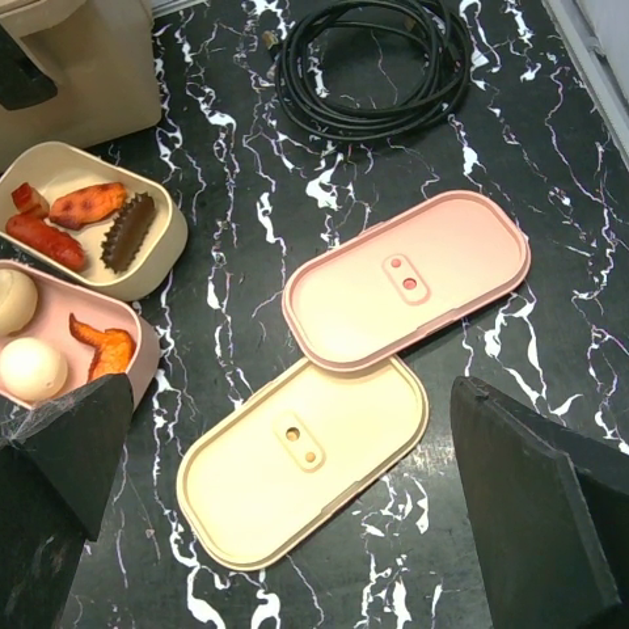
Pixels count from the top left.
**Question:** If you read the photo like a line of Hebrew text, does the pink lid come after or before the middle?
**Answer:** before

**Question:** Suppose a light puff of air blows the pink lid slightly toward the camera's left. Do the pink lid and the white egg at column 30, row 361 end up closer together or further apart?
**Answer:** closer together

**Question:** Relative to the white egg at column 30, row 361, is steering to the right a move toward or away from it?
**Answer:** away from

**Question:** Turn the image a quarter turn counterclockwise. Which of the pink lid or the white egg at column 30, row 361 would then be further right?
**Answer:** the white egg

